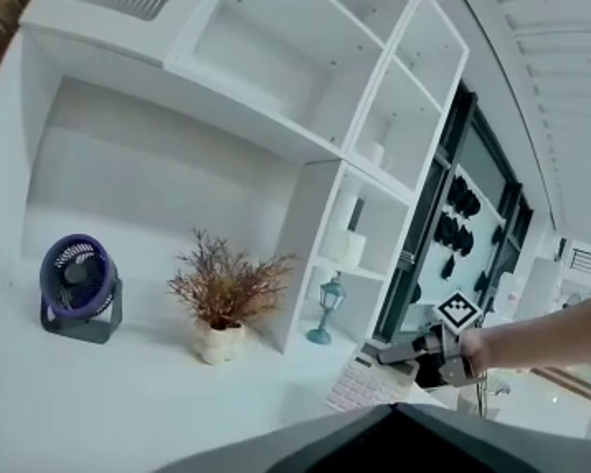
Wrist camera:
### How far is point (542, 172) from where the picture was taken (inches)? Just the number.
77.1

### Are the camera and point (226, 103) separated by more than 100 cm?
no

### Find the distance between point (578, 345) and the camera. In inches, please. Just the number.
7.4

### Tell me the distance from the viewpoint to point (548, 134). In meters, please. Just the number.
1.673

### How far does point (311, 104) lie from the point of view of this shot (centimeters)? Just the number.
77.8

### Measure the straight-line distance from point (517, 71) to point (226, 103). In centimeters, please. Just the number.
215.4

